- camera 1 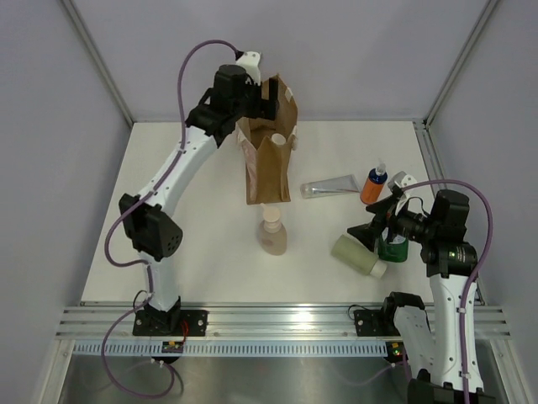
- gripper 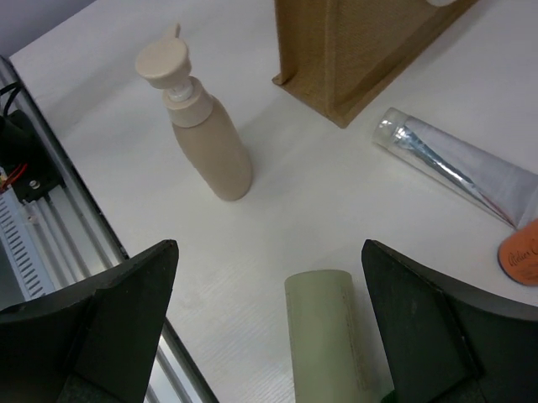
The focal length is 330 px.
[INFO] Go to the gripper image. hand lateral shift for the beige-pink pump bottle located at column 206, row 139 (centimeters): 6.5 to the left
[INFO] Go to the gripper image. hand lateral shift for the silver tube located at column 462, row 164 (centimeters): 22.4 to the right
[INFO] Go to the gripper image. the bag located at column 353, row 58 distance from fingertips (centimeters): 33.0
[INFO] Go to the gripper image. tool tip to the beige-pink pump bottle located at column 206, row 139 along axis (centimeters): 18.7
